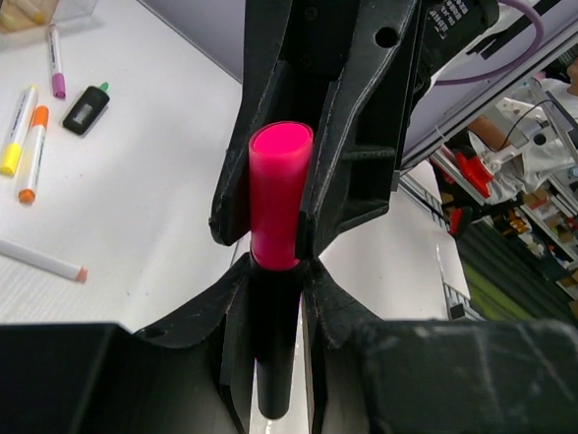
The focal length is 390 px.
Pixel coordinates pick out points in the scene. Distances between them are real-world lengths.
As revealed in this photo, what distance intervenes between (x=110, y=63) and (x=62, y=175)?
8.76 inches

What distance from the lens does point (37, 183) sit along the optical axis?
0.377 metres

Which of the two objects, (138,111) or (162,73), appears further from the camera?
(162,73)

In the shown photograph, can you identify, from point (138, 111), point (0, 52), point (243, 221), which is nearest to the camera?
point (243, 221)

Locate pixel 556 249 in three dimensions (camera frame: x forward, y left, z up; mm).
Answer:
(4216, -2997, -363)

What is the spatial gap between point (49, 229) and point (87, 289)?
0.068m

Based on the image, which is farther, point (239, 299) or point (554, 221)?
point (554, 221)

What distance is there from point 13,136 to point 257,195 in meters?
0.385

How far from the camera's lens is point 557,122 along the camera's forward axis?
2.325ft

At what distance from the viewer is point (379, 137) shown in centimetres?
15.5

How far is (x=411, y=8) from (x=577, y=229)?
5.057 m

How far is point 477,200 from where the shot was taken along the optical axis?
1.450m

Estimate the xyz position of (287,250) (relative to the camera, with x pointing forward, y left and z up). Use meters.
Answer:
(0.112, 0.000, -0.010)

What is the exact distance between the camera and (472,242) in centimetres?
360.7

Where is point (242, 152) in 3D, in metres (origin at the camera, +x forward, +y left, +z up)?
(0.113, 0.014, 0.019)

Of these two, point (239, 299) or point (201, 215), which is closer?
point (239, 299)

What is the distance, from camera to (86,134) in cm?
44.7

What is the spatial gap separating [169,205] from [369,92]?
1.275 feet

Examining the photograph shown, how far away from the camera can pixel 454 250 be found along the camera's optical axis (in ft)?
3.296

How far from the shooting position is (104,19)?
583mm

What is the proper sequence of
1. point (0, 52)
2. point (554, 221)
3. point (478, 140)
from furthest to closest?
point (554, 221) > point (478, 140) > point (0, 52)

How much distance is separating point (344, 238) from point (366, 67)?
0.580m

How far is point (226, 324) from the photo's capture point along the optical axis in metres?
0.082
